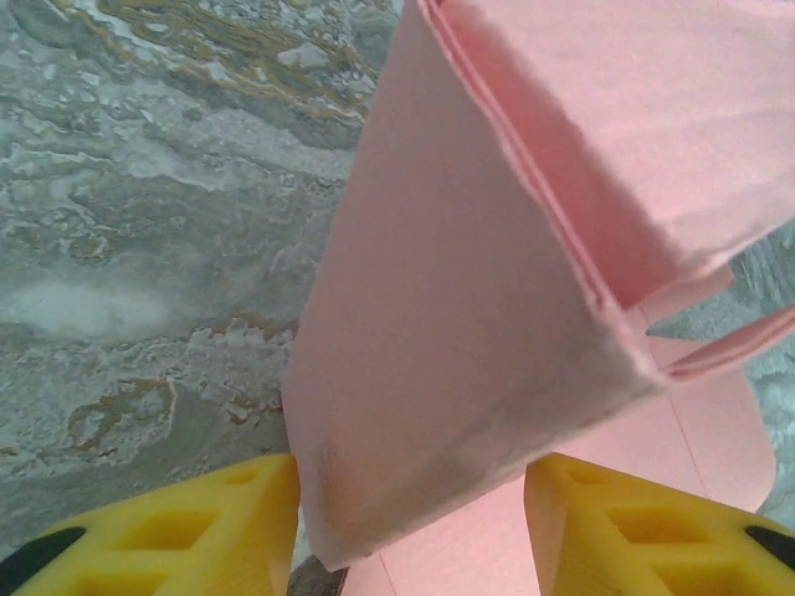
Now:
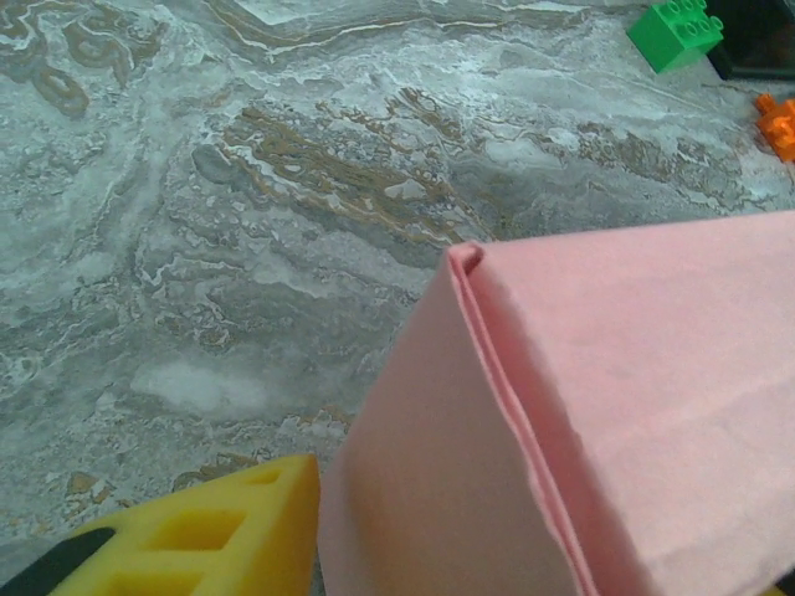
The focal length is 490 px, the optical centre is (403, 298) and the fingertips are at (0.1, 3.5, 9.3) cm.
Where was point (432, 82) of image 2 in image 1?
out of view
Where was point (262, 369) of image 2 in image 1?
[157, 279]
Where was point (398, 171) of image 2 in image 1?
[291, 33]
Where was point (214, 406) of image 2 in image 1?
[103, 328]
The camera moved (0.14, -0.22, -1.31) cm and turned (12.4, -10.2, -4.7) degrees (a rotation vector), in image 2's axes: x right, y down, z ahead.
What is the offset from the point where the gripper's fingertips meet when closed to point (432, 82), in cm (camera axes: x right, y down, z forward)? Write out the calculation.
Same point in image 1: out of view, so can't triangulate
Depth ≈ 20.7 cm
Right of the camera = (x − centre x) × depth ÷ focal length = (432 − 403) × 20.7 ÷ 490 = 1.2 cm
Down from the camera = (y − centre y) × depth ÷ focal length = (82 − 298) × 20.7 ÷ 490 = -9.1 cm
Offset = (right, down, depth) − fingertips = (1.2, -9.1, 20.7) − (0.1, 3.5, 9.3) = (1.1, -12.6, 11.4) cm
Between the fingers? no
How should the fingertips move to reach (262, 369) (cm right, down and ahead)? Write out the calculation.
Same point in image 1: (157, 279)
Lens distortion: small
Corrected for the turn = (157, 279) rotated by (-12.4, 10.2, 4.7) degrees = (254, 368)
Parallax in x = 254 − 262 = -8 px, too small to triangulate
Depth ≈ 13.7 cm
Right of the camera = (x − centre x) × depth ÷ focal length = (262 − 403) × 13.7 ÷ 490 = -3.9 cm
Down from the camera = (y − centre y) × depth ÷ focal length = (369 − 298) × 13.7 ÷ 490 = 2.0 cm
Offset = (right, down, depth) − fingertips = (-3.9, 2.0, 13.7) − (0.1, 3.5, 9.3) = (-4.0, -1.5, 4.4) cm
Between the fingers? no
